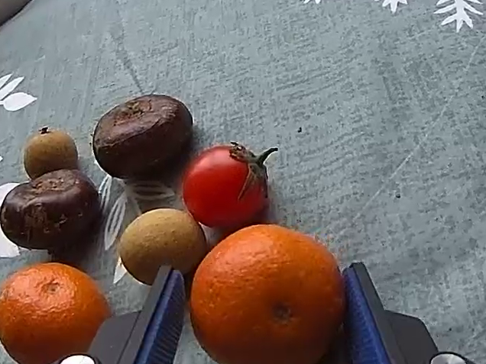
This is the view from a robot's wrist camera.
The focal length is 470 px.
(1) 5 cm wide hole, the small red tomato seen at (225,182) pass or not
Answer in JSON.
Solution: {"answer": true}
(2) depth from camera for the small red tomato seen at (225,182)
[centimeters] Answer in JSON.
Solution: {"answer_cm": 14.7}
